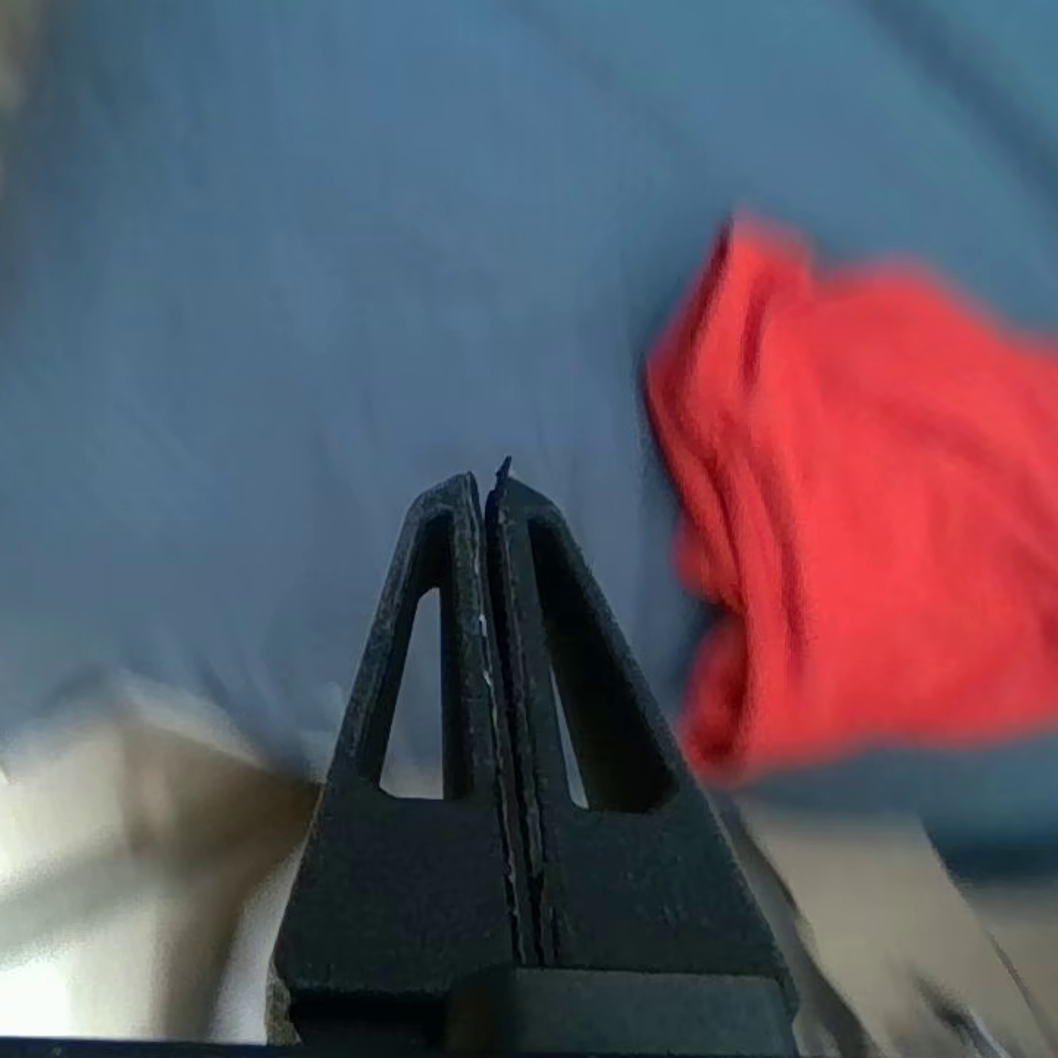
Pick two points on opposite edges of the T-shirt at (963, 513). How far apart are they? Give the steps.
Actual span: about 19.7 cm
Edges: (930, 276), (995, 739)
Apparent span = sqrt((995 - 930)^2 + (739 - 276)^2) = 468 px
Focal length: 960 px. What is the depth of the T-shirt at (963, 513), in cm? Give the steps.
Distance = focal length * actual span / apparent span = 960 * 19.7 / 468 = 40.4 cm
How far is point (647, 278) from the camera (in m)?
0.37
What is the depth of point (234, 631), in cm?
34.1
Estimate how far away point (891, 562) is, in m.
0.37
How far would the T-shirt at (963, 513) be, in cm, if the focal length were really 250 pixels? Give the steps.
Distance = focal length * actual span / apparent span = 250 * 19.7 / 468 = 10.5 cm
